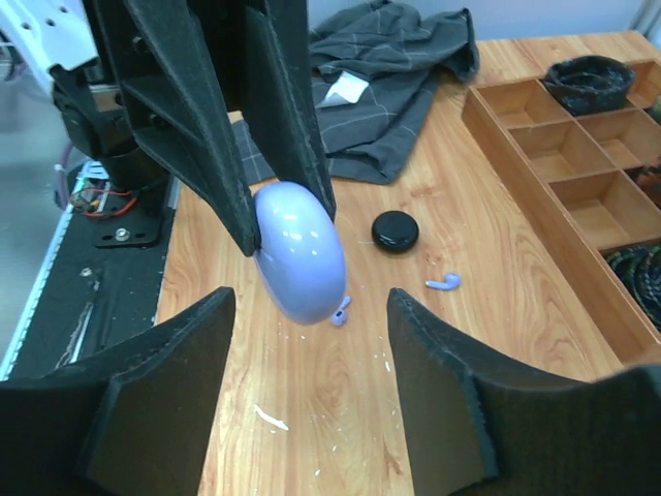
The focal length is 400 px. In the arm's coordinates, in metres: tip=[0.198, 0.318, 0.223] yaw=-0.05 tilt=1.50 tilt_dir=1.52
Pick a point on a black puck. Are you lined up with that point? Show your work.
Black puck: pixel (396, 231)
Going straight down, the gripper lands at: (310, 298)
Gap right in the image: about 0.076 m
Gap up in the image: about 0.180 m
Image right, in the arm's axes = (cos(yaw), sin(yaw)) = (cos(-0.05), sin(-0.05)) = (0.999, -0.050)
Image up, in the arm's axes = (-sin(yaw), cos(yaw)) = (0.050, 0.999)
Move = gap right * image right + gap up * image up = 0.076 * (0.999, -0.050) + 0.180 * (0.050, 0.999) = (0.085, 0.176) m
Goal = tip + move = (0.198, 0.318) + (0.085, 0.176) = (0.283, 0.494) m
Distance to move = sqrt(0.085^2 + 0.176^2) = 0.195 m
Lined up (within 0.02 m)? 0.195 >= 0.02, so no
